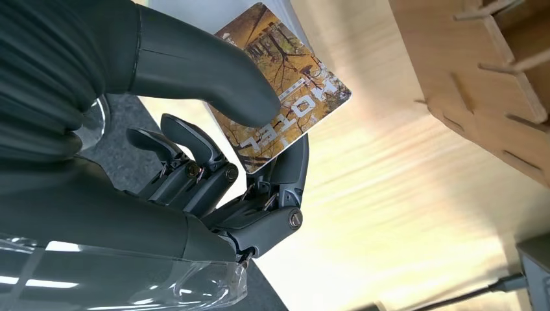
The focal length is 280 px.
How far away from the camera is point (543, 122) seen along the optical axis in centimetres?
11.5

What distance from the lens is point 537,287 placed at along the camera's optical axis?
0.923 ft

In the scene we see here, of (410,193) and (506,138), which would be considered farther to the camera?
(410,193)

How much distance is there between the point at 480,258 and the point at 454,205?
74 mm

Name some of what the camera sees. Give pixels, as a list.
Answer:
- room key [285,91]

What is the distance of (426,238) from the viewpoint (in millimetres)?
284

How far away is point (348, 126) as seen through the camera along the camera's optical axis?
0.25 meters

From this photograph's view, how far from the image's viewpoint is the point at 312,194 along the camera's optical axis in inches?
10.74

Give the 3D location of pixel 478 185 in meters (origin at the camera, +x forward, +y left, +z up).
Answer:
(0.262, -0.194, -0.025)

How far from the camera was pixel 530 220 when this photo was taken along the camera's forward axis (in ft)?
0.89

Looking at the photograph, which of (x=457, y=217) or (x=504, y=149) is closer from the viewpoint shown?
(x=504, y=149)

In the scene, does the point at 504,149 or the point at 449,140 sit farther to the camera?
the point at 449,140

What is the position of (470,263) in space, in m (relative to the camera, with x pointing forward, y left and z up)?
(0.292, -0.208, -0.111)

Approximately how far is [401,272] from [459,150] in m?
0.14

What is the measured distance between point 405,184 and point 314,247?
0.365 ft

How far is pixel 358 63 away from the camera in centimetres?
22.8

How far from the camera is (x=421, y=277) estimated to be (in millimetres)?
301

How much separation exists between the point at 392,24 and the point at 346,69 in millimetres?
47
